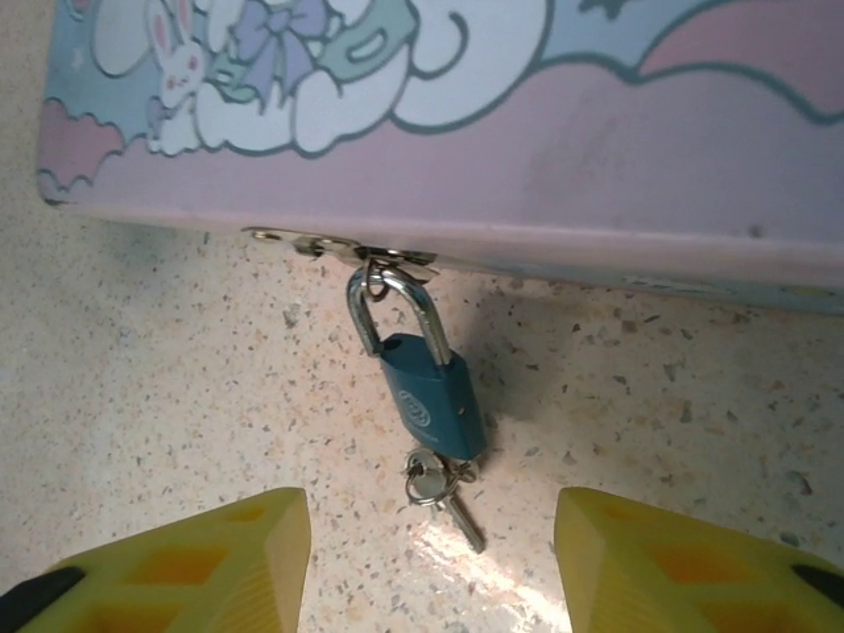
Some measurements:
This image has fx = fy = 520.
After going 1.8 centimeters forward, am I still short of the key seen at (431,487)?
Answer: Yes.
Please check if the fingers are aligned to the key seen at (431,487) within 1 centimeter.
Answer: No.
how far to strafe and how far to raise or lower to aim at the padlock seen at (429,381)
[cm] Just the number. Positive means right and down.
Answer: +0.0, -1.3
How far does the hand need to go straight ahead to be even with the padlock seen at (429,381) in cm? Just the number.
Answer: 2.3
